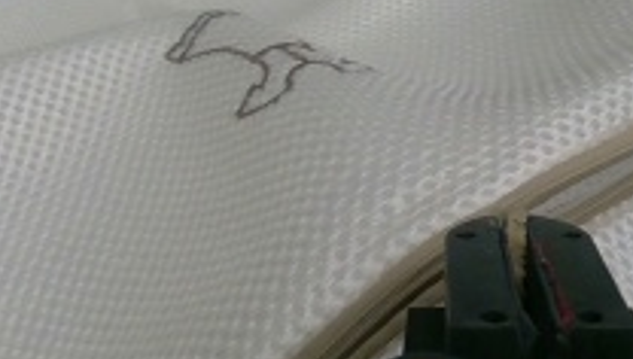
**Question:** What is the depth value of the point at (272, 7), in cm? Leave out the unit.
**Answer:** 32.5

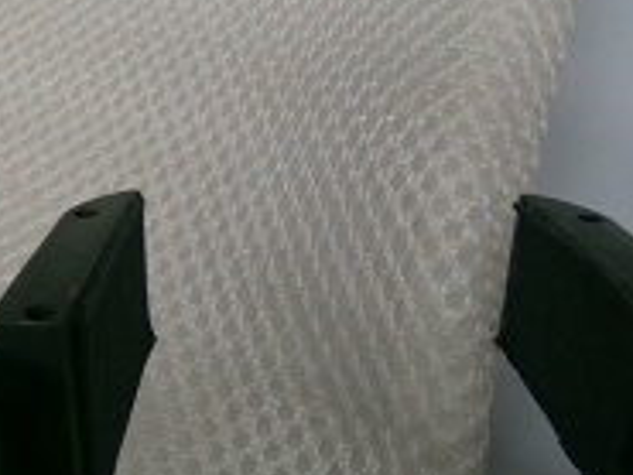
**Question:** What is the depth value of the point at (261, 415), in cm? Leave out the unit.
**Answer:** 10.3

